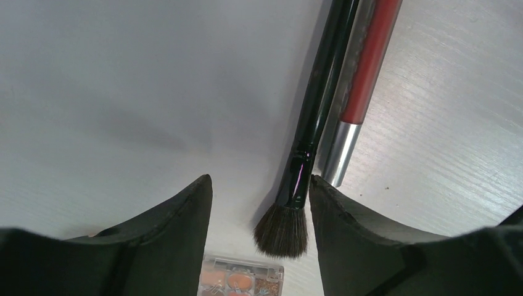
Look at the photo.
The lateral offset of the red pencil near 370,61 from the gripper fingertips is 53mm right.
Only counting the approach direction, the red pencil near 370,61 is forward of the fingertip plane by 31mm.
The TCP must translate sideways to align with the brush near 306,132, by 26mm right.
Looking down the gripper's axis, the fingertips are behind the brush near 306,132 by 19mm.
